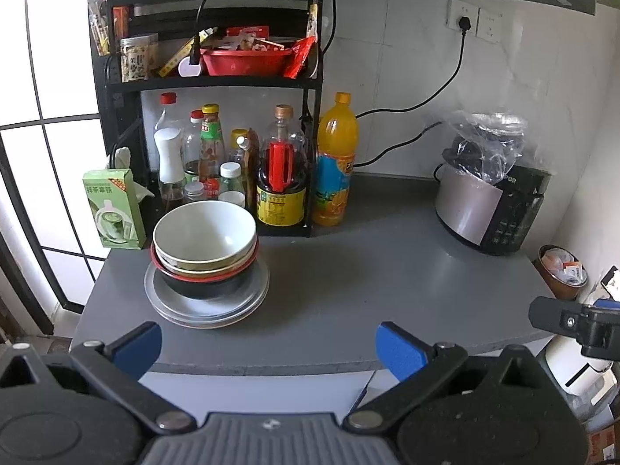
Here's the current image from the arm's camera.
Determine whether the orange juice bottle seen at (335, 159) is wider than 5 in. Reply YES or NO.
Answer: NO.
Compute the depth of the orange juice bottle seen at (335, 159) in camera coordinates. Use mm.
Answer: 631
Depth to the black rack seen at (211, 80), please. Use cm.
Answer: 52.7
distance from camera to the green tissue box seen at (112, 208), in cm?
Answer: 58.2
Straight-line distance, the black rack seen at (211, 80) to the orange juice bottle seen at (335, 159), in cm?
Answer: 28.4
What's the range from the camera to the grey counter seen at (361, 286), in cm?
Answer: 58.0
